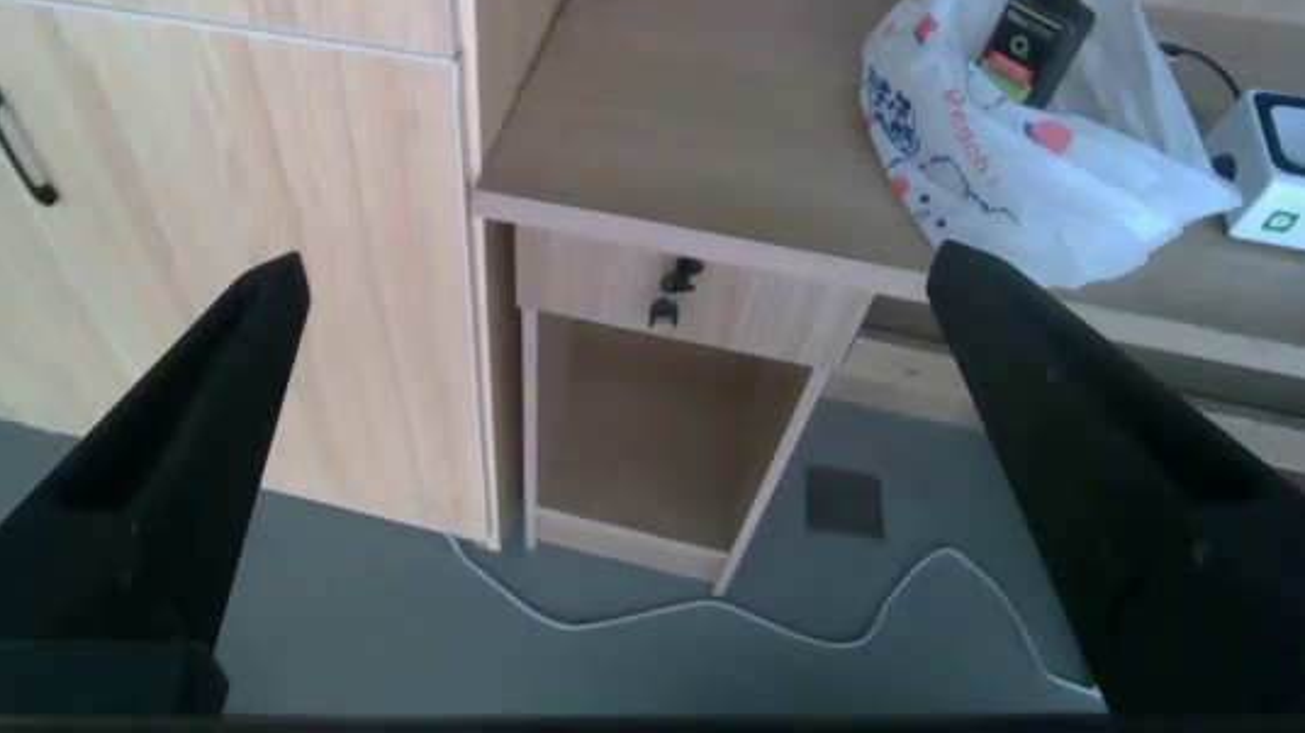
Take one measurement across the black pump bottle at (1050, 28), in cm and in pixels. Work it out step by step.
True size ≈ 6.0 cm
Edge pixels: (1006, 4), (1080, 45)
Size in the image = sqrt((1080 - 1006)^2 + (45 - 4)^2) = 85 px
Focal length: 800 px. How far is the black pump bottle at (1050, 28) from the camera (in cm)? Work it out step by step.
Depth = focal length * true size / size in the image = 800 * 6.0 / 85 = 56.5 cm
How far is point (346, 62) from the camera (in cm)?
51.1
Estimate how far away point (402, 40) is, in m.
0.49
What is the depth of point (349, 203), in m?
0.60
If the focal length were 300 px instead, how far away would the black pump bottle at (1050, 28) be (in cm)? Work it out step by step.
Depth = focal length * true size / size in the image = 300 * 6.0 / 85 = 21.2 cm
